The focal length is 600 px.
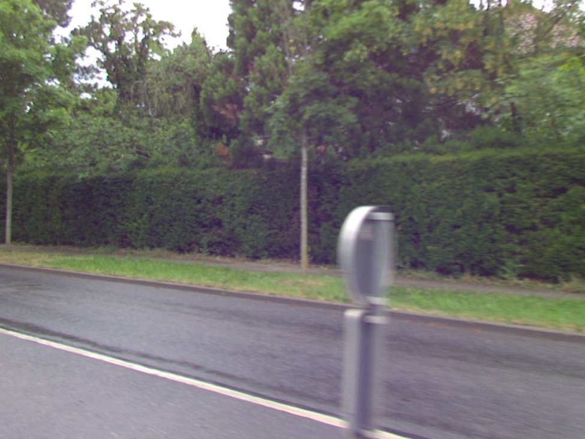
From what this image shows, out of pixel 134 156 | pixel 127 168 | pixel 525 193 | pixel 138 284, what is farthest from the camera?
pixel 134 156

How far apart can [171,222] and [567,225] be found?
31.6 feet

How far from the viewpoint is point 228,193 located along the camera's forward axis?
14221 mm

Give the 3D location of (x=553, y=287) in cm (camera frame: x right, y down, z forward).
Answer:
(421, 106, 978)

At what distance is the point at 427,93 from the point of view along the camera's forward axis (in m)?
11.8

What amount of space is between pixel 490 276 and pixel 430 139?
2902 millimetres

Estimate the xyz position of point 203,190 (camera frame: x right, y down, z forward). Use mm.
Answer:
(-2211, -710, 14710)

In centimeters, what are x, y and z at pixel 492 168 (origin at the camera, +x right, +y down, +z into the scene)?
(349, -88, 1046)

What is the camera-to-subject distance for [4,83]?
14321 mm

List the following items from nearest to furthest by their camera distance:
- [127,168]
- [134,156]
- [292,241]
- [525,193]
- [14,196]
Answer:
[525,193]
[292,241]
[127,168]
[134,156]
[14,196]

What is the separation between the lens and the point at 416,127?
1262 centimetres

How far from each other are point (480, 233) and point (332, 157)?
133 inches

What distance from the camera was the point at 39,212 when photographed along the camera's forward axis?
1916 cm

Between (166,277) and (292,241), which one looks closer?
(166,277)

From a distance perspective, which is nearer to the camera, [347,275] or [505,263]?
[505,263]

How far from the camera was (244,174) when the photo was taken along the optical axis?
549 inches

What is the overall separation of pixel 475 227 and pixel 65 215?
42.6 feet

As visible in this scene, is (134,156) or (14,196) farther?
(14,196)

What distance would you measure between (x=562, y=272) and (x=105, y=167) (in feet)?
44.5

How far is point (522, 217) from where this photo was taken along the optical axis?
10734 millimetres

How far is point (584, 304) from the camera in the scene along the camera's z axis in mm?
7926

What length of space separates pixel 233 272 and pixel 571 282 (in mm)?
6086

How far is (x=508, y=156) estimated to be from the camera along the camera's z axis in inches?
406
